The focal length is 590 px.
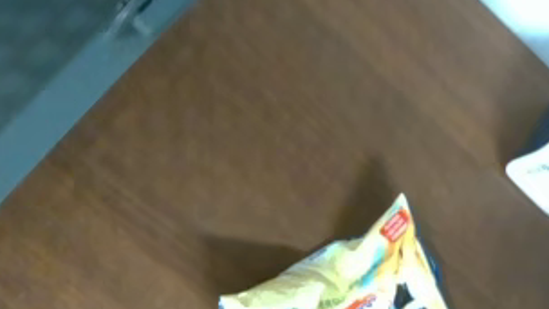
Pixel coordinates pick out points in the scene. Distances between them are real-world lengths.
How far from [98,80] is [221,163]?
0.31 meters

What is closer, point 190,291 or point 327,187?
point 190,291

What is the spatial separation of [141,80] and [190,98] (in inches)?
1.75

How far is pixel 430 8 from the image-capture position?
2.050 feet

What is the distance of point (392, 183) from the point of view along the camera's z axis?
57.1 centimetres

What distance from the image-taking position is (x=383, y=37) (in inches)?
23.48

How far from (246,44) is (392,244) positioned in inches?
8.75

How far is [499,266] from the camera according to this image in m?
0.60

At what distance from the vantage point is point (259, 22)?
548 millimetres

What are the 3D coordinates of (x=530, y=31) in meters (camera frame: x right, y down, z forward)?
(0.269, -0.129, 0.654)

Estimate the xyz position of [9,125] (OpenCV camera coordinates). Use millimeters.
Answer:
(-89, -10, 190)

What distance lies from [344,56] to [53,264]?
0.33 meters

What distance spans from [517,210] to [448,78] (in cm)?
15.2

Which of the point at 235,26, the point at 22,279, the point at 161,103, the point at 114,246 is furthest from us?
the point at 235,26

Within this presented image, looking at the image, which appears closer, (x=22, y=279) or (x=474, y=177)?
(x=22, y=279)

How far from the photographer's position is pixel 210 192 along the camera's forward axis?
1.641 feet

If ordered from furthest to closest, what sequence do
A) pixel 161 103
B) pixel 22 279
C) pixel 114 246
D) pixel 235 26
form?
pixel 235 26
pixel 161 103
pixel 114 246
pixel 22 279

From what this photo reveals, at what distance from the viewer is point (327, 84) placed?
1.846 ft

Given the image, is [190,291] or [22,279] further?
[190,291]

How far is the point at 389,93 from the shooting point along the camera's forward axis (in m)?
0.59

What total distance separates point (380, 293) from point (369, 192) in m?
0.10

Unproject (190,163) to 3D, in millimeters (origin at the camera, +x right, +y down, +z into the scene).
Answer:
(-73, 8, 498)

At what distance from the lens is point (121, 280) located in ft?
1.50
